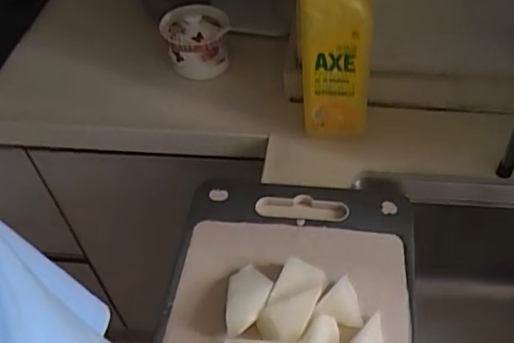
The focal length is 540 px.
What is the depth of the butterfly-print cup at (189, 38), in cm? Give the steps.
Endpoints: (194, 4), (194, 80)
True size ≈ 11.3 cm
Size in pixels = 80 - 4 = 76 px
Depth = focal length * true size / size in pixels = 540 * 11.3 / 76 = 80.3 cm
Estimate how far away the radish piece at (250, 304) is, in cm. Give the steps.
Endpoints: (257, 269), (228, 337)
True size ≈ 7.5 cm
Size in pixels = sqrt((257 - 228)^2 + (337 - 269)^2) = 74 px
Depth = focal length * true size / size in pixels = 540 * 7.5 / 74 = 54.7 cm
